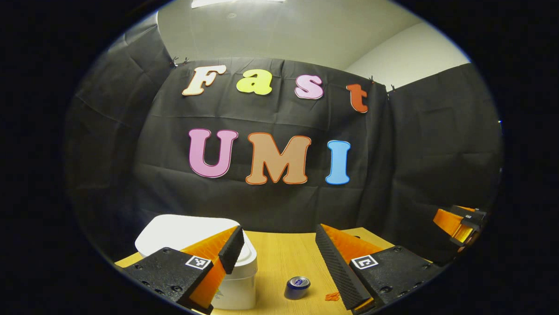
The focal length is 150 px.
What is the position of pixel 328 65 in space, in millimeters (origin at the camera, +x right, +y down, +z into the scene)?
(683, -1461, 1615)

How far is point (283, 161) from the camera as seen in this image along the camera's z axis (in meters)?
0.755

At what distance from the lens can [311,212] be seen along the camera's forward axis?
759 millimetres

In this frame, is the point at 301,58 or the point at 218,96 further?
the point at 301,58

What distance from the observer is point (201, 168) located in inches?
28.08

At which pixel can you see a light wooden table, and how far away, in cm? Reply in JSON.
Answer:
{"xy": [281, 258], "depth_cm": 49.2}

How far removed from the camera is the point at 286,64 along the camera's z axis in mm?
859

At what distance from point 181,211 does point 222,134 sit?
583 millimetres

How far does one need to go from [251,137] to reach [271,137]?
0.105m

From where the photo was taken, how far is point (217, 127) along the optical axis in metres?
0.739

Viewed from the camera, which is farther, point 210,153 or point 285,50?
point 285,50

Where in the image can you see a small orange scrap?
[332, 296]

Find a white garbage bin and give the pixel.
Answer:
[188,232]

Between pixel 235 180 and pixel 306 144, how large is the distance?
0.432 metres

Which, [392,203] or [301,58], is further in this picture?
[301,58]

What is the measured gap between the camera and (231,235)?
11.8 cm

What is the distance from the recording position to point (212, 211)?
0.707 metres

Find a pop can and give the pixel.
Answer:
(296, 287)

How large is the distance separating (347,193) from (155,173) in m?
1.170

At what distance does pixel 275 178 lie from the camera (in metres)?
0.747

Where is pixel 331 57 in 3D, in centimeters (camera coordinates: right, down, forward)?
(68.1, -150.5, 144.0)
